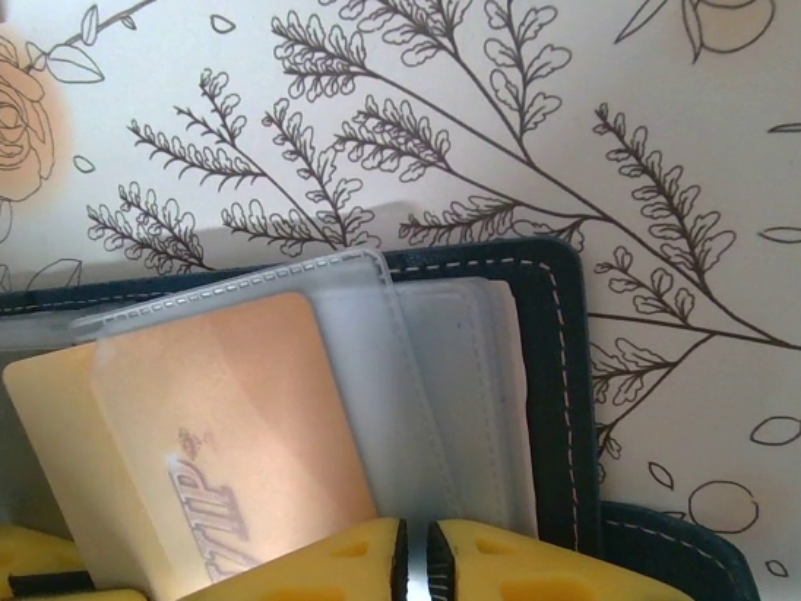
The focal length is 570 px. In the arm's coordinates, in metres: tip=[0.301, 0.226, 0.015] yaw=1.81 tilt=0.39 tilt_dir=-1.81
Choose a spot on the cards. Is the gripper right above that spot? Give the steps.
Cards: pixel (225, 443)
Going straight down, the gripper lands at: (425, 543)
Offset right in the image ≈ -0.030 m
Offset up in the image ≈ 0.018 m
Image right, in the arm's axes = (cos(yaw), sin(yaw)) = (cos(1.81), sin(1.81)) = (-0.237, 0.972)
Image up, in the arm's axes = (-sin(yaw), cos(yaw)) = (-0.972, -0.237)
Move = offset right * image right + offset up * image up = -0.030 * (-0.237, 0.972) + 0.018 * (-0.972, -0.237) = (-0.010, -0.033) m
Target = tip + move = (0.301, 0.226) + (-0.010, -0.033) = (0.291, 0.193) m
Length of the move = sqrt((-0.010)^2 + (-0.033)^2) = 0.034 m
Lined up (within 0.02 m)? 0.034 >= 0.02, so no
